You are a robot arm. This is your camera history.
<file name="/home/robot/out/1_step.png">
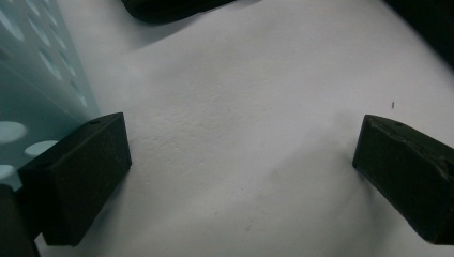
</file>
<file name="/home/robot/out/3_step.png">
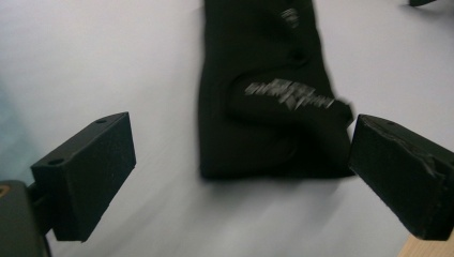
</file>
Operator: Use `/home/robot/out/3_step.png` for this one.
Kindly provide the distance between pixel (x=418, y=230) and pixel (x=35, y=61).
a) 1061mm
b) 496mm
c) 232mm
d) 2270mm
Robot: c)
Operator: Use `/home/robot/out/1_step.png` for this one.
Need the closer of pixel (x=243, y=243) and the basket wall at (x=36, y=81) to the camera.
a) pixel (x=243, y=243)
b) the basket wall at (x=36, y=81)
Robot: b)
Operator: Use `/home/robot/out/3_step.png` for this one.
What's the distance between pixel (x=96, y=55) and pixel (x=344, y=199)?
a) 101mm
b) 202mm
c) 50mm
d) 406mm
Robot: b)
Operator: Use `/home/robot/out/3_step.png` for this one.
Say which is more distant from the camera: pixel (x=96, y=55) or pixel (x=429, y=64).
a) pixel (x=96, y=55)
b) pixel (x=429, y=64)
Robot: b)
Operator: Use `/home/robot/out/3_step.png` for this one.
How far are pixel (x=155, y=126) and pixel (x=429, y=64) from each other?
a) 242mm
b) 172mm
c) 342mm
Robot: a)
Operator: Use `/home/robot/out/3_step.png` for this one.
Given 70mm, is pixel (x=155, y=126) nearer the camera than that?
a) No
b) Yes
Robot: a)
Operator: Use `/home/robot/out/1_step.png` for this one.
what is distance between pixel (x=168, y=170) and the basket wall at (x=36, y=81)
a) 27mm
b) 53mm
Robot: b)
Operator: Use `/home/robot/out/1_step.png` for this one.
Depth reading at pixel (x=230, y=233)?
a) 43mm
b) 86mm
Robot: b)
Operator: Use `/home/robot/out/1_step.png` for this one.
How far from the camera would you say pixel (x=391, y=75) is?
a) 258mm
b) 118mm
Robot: b)
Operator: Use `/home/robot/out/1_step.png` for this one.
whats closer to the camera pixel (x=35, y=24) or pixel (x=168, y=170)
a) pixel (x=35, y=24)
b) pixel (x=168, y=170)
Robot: a)
